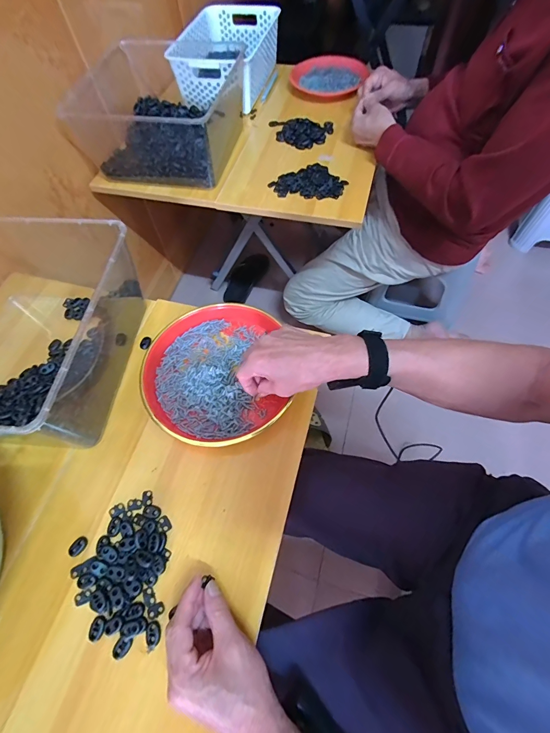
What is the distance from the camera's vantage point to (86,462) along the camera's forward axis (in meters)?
0.472

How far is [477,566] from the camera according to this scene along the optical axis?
13.82 inches

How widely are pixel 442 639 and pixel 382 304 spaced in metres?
0.798

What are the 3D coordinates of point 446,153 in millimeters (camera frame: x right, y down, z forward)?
(297, -369, 595)

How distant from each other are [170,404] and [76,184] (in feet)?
1.882

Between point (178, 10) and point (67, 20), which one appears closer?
point (67, 20)

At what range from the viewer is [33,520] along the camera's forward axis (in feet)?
1.397

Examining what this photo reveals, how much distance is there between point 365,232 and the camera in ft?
2.609

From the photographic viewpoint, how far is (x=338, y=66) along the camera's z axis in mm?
854

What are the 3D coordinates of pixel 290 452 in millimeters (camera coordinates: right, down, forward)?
(21, 115, 462)

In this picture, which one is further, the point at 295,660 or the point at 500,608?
the point at 295,660

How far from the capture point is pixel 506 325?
3.548 feet

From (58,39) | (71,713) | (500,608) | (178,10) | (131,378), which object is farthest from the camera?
(178,10)

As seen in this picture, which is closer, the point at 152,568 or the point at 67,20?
the point at 152,568

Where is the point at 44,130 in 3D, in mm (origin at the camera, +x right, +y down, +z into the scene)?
(-421, -433, 630)

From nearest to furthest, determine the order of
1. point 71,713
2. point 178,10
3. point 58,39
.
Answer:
point 71,713, point 58,39, point 178,10

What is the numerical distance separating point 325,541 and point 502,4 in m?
1.125

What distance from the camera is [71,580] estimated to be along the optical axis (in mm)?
392

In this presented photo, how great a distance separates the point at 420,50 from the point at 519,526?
6.838 feet

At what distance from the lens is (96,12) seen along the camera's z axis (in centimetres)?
90.3

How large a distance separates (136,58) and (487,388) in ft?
3.446

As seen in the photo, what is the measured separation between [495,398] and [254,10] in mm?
1054

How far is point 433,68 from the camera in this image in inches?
66.97
